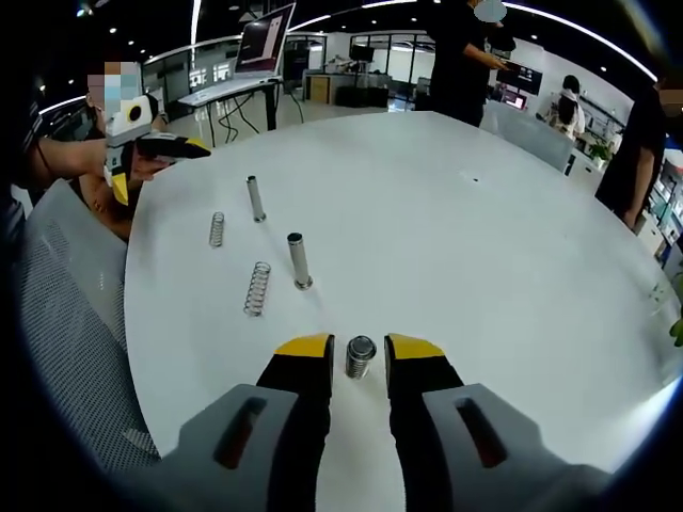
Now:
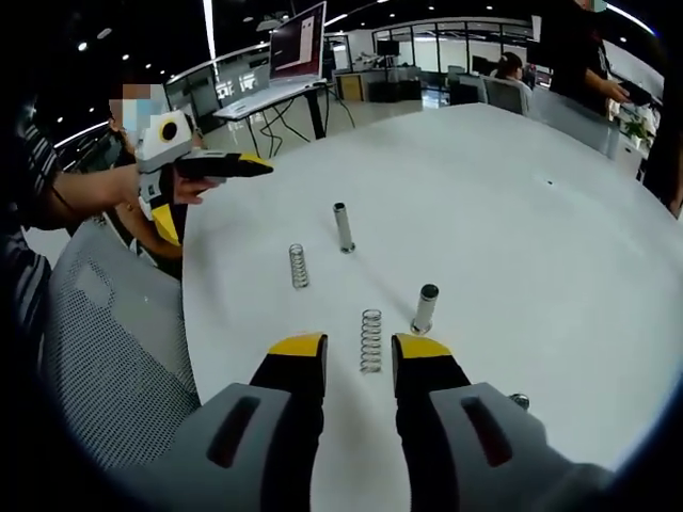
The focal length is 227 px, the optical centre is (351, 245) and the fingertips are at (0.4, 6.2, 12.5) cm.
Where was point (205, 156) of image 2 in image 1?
[160, 137]
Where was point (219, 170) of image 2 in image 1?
[169, 150]
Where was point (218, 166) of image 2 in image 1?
[169, 147]
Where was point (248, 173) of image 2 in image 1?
[191, 155]
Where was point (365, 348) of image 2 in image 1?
[252, 295]
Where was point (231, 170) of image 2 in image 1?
[178, 151]
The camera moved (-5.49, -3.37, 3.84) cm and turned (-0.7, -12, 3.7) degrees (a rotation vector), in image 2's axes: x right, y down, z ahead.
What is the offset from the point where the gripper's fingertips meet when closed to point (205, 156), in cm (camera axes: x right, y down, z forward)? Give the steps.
Match in image 1: (160, 137)
Lens distortion: too large to triangulate
Depth by eye ≈ 22.1 cm
Right of the camera ≈ -18.0 cm
Down from the camera ≈ -11.0 cm
Offset = (right, down, depth) − fingertips = (-18.0, -11.0, 22.1) − (0.4, 6.2, 12.5) = (-18.4, -17.2, 9.6) cm
Would closing now pinch that exact spot? no
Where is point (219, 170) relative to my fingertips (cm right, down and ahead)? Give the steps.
Match in image 1: (169, 150)
Lens distortion: too large to triangulate
Depth by eye ≈ 23.2 cm
Right of the camera ≈ -16.1 cm
Down from the camera ≈ -9.2 cm
Offset = (right, down, depth) − fingertips = (-16.1, -9.2, 23.2) − (0.4, 6.2, 12.5) = (-16.5, -15.4, 10.7) cm
Would closing now pinch that exact spot? no
